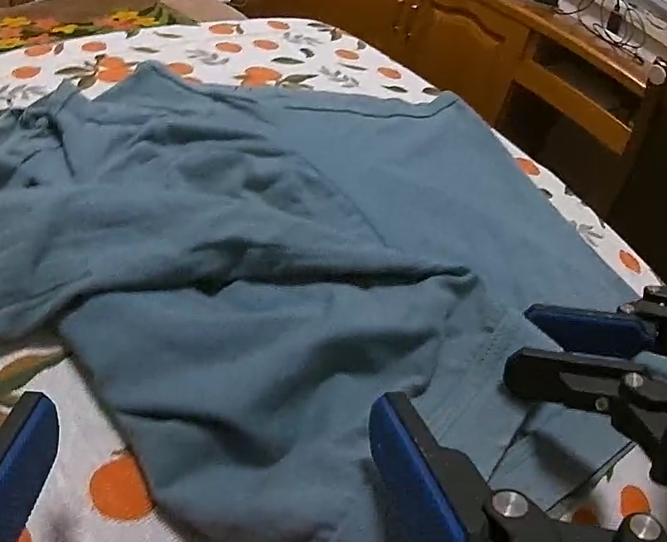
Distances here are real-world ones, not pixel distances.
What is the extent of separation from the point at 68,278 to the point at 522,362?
0.163 meters

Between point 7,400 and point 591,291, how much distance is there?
277 mm

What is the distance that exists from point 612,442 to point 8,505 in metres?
0.213

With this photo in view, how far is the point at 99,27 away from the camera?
3.376 feet

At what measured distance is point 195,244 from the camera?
0.579ft

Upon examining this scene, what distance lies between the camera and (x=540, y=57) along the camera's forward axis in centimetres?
117.8

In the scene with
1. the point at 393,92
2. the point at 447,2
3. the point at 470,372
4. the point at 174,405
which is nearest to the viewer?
the point at 174,405

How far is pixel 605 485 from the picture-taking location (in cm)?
17.7

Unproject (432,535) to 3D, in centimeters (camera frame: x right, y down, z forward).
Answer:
(2.0, 4.6, 8.1)

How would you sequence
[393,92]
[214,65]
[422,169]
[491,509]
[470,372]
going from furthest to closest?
1. [393,92]
2. [214,65]
3. [422,169]
4. [470,372]
5. [491,509]

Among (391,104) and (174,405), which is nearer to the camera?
(174,405)

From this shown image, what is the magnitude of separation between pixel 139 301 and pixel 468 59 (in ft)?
4.505

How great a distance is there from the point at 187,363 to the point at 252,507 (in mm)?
50

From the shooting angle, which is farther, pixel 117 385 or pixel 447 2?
pixel 447 2

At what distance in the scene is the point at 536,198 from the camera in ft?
1.018

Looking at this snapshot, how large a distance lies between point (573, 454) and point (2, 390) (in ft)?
0.686

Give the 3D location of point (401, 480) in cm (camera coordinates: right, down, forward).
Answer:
(1.6, 4.2, 9.9)

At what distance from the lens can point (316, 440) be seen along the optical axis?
0.147 meters

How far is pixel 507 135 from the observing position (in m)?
1.392

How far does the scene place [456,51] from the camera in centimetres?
133.2

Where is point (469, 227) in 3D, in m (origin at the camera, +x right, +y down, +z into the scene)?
(0.073, -0.022, 0.264)

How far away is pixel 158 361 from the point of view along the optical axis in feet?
0.494
